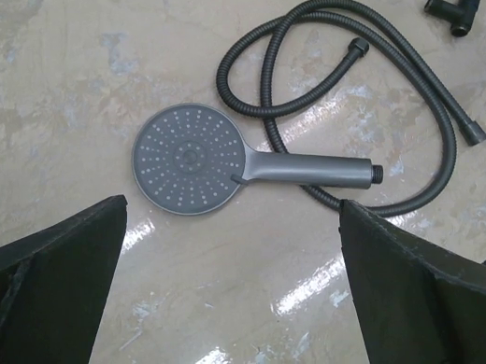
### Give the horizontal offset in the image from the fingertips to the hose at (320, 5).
right 9.6 centimetres

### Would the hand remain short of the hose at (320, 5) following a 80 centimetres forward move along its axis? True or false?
false

